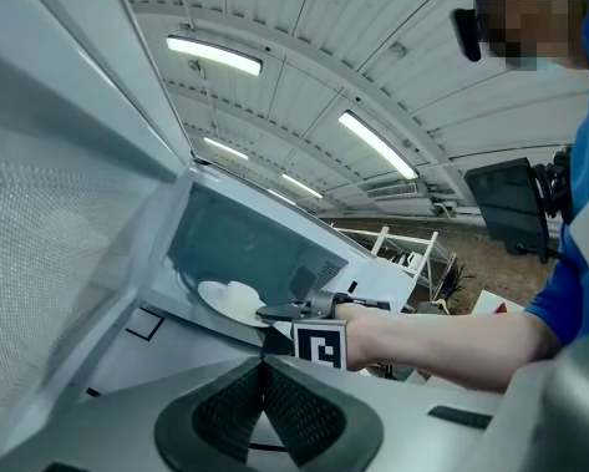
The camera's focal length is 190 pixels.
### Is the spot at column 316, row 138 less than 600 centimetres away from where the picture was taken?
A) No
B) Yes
B

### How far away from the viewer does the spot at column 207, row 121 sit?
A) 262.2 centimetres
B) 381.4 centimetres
B

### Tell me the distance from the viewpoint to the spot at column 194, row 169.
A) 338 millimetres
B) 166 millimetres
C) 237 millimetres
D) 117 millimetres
C

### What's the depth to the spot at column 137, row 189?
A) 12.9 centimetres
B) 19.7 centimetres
A

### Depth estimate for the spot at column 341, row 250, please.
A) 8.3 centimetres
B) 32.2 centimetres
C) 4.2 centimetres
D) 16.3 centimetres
B

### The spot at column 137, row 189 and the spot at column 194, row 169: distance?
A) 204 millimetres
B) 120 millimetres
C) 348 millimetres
B

